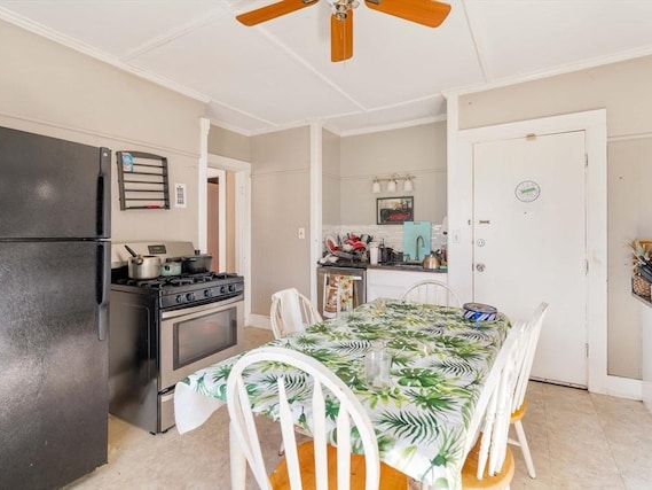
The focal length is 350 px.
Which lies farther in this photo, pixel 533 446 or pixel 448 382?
pixel 533 446

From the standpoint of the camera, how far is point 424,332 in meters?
1.78

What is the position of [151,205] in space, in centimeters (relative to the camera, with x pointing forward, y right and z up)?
(281, -140, 31)

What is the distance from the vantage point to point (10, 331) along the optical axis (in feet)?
4.85

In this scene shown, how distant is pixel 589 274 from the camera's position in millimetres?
2731

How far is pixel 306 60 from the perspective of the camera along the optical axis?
8.58 ft

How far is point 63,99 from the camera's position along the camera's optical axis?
231 cm

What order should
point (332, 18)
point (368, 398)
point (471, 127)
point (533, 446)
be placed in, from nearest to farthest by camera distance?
point (368, 398) < point (332, 18) < point (533, 446) < point (471, 127)

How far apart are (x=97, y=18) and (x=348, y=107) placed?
221 cm

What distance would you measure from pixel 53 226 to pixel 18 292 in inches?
12.3

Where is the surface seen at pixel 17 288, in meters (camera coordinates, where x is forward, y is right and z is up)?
(1.50, -1.32, -0.19)

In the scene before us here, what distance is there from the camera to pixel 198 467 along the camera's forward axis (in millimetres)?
1903

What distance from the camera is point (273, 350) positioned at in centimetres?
89

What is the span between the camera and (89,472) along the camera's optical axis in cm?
179

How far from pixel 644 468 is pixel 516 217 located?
5.84 ft

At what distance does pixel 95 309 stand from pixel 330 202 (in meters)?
3.00

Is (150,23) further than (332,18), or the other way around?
(150,23)

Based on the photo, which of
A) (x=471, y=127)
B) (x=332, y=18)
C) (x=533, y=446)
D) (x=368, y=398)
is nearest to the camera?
(x=368, y=398)

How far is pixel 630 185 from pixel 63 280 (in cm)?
368

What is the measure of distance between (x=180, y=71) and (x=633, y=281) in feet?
12.3

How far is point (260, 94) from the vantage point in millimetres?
3235

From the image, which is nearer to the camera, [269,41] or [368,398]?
[368,398]

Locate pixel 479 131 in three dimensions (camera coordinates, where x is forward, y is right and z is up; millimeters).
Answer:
(3074, 1331, 985)
